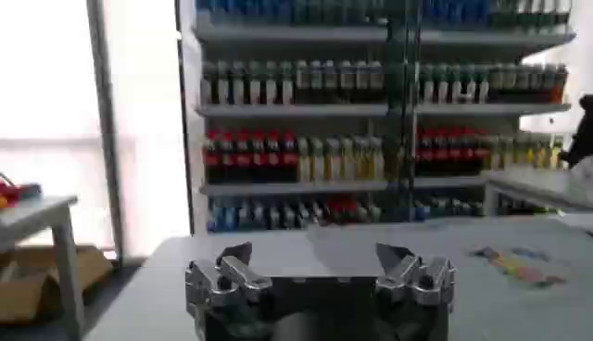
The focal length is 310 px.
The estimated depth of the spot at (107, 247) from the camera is 2.05 m.
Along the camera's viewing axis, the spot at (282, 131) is 1.58 m out.
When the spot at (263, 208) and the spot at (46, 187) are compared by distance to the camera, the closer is the spot at (263, 208).
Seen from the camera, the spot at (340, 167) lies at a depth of 1.47 m.
